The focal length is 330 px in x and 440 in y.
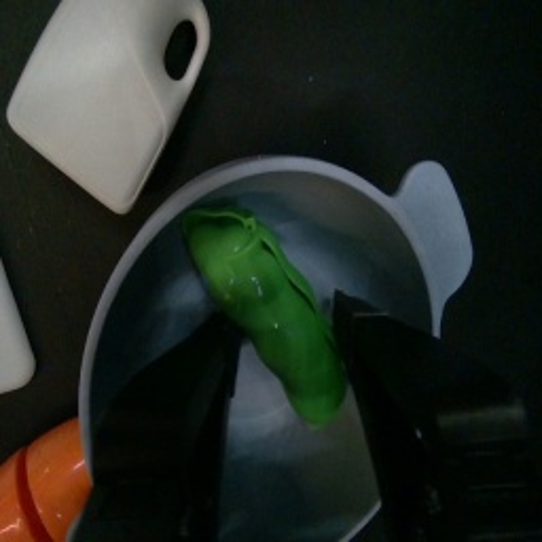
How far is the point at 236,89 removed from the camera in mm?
141

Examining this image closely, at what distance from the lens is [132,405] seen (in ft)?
0.243

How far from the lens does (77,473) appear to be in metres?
0.131

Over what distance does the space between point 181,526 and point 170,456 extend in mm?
10

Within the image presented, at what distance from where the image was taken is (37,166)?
0.424 ft

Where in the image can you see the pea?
(265,308)

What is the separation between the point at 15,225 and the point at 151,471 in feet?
0.355

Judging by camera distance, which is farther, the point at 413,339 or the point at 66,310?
the point at 66,310

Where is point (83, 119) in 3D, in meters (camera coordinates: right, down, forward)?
(-0.061, -0.036, 0.106)

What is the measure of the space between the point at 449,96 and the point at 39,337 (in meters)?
0.212

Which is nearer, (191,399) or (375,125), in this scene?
(191,399)

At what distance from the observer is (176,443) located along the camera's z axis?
0.228 ft

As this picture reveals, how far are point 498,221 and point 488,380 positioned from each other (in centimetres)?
14.8

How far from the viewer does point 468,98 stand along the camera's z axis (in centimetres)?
17.1

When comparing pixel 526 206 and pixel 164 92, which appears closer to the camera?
pixel 164 92

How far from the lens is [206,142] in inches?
5.60

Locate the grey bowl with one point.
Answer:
(403, 278)

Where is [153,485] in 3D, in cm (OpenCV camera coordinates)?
(-2.5, 3.4, 6.9)

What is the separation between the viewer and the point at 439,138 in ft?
0.562
